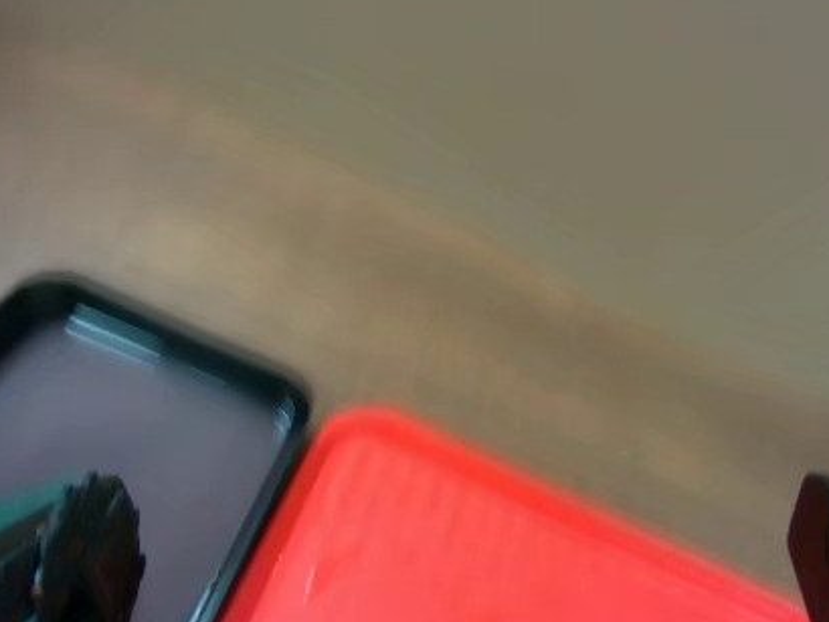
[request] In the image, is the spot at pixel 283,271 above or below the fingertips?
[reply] Above
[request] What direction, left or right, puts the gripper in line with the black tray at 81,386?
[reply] Left
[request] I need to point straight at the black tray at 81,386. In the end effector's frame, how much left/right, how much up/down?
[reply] Left 22.7 centimetres; down 15.3 centimetres
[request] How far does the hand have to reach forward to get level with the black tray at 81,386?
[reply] About 24.5 centimetres
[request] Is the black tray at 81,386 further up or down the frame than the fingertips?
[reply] Up
